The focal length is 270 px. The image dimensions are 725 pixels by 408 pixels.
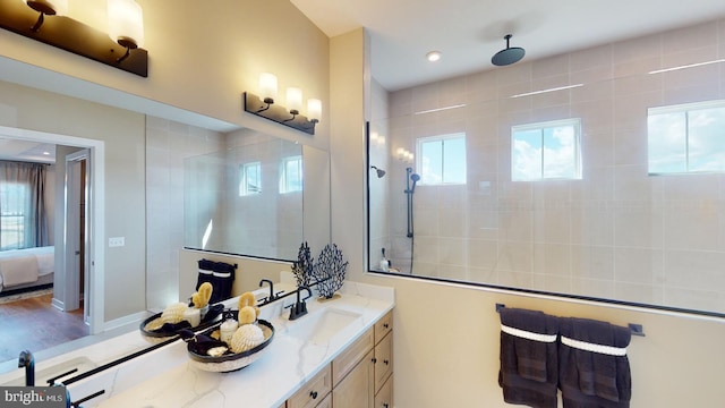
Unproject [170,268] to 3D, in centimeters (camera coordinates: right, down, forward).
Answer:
(-88, 29, 124)

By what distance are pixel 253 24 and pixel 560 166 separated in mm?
2578

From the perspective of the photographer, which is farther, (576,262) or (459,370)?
(576,262)

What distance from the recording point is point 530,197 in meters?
2.38

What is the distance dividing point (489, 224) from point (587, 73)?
1.56 meters

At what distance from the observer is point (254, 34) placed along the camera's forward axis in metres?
1.63

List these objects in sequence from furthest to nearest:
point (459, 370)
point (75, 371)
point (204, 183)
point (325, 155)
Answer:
point (325, 155) > point (459, 370) > point (204, 183) > point (75, 371)

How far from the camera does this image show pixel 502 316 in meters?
1.60

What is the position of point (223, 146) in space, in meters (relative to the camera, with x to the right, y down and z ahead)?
(-0.78, -0.32, 1.51)

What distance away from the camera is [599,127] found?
2.19m

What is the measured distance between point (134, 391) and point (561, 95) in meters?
3.29

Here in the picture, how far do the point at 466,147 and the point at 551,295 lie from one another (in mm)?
1552

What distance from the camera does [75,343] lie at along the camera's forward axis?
961 millimetres

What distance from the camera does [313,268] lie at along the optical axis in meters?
2.03

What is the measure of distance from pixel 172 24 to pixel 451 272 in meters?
2.55

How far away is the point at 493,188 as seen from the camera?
2512mm

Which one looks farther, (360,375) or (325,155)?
(325,155)

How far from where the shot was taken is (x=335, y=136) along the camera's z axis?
7.21ft

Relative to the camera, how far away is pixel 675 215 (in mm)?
1929

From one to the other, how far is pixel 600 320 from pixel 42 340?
2.46 meters

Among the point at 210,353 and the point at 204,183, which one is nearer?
the point at 210,353

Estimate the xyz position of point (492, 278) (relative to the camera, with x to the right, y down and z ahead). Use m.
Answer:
(1.10, 0.63, 2.28)

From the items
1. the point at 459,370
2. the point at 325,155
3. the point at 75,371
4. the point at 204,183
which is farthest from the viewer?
the point at 325,155
